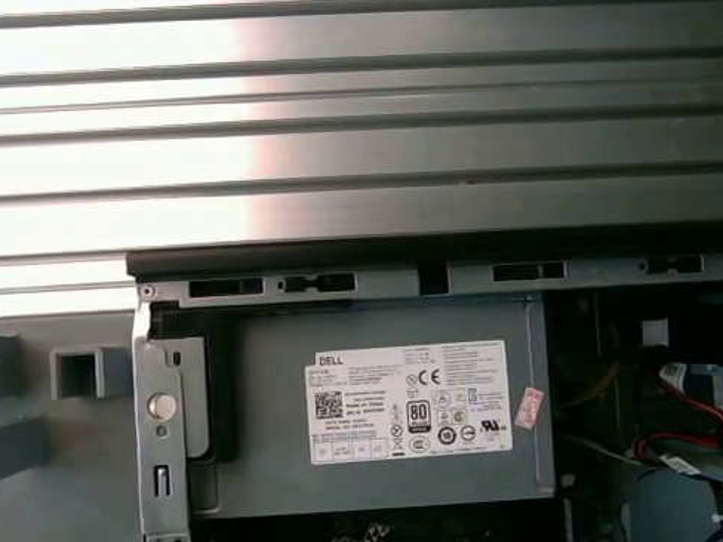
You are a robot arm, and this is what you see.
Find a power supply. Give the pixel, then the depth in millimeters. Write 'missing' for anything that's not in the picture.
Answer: (382, 419), 223 mm
